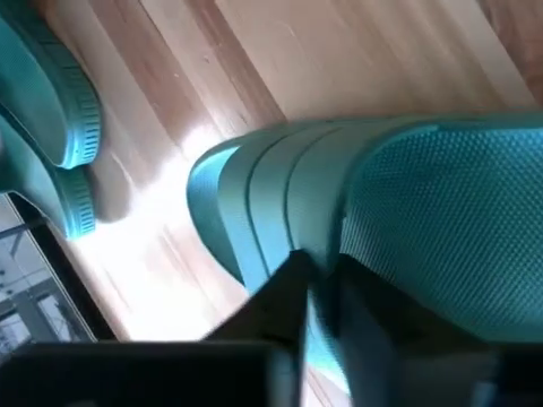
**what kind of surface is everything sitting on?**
It's a light brown wood-grain surface with plank-like strips.

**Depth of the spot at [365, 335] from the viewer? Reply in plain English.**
It's roughly 7.1 centimeters from the lens.

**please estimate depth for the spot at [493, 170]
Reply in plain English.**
Its depth is about 10.7 centimeters.

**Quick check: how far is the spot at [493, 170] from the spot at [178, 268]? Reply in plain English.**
About 24.4 centimeters apart.

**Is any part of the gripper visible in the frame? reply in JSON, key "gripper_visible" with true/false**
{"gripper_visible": true}

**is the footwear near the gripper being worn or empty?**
It's empty, with no foot in it.

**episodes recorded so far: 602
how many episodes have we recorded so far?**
We've recorded 602 episodes so far.

